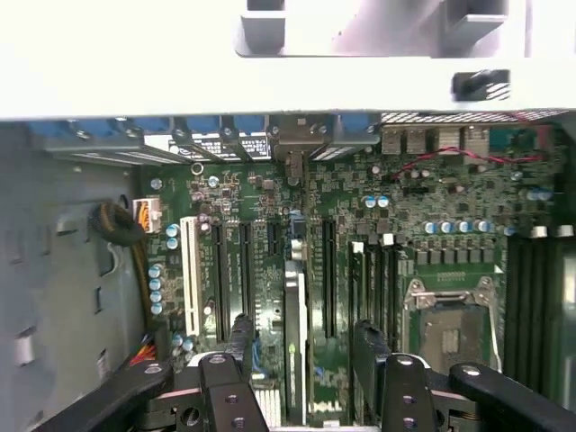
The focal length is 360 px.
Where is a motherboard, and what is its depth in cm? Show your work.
Location: (389, 234)
Edge pixels: (152, 311), (506, 253)
Span in pixels = √((506 − 152)² + (311 − 253)²) = 359 px
Actual span ≈ 27.4 cm
Depth = focal length × actual span ÷ span in pixels = 360 × 27.4 ÷ 359 = 27.5 cm
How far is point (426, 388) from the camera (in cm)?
8.7
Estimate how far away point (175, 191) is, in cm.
26.1
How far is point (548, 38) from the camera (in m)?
0.284
